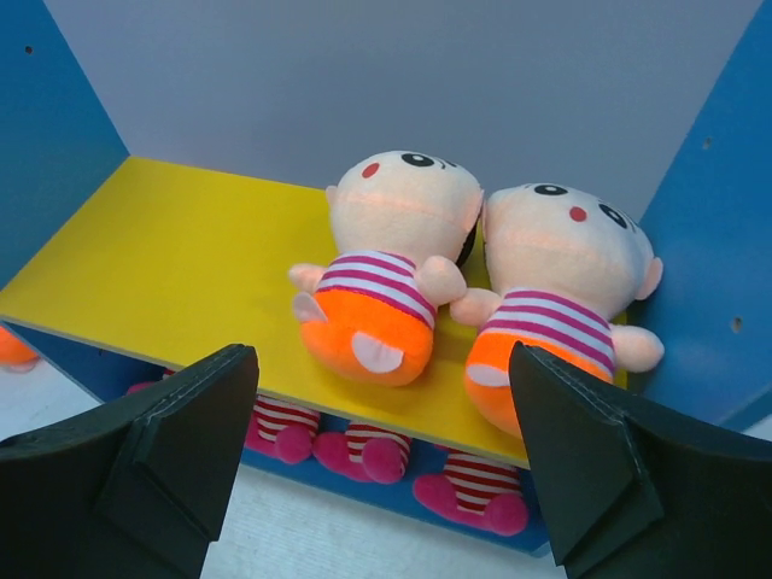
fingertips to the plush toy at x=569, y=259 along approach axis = 0.109 m
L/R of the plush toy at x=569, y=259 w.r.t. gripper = right
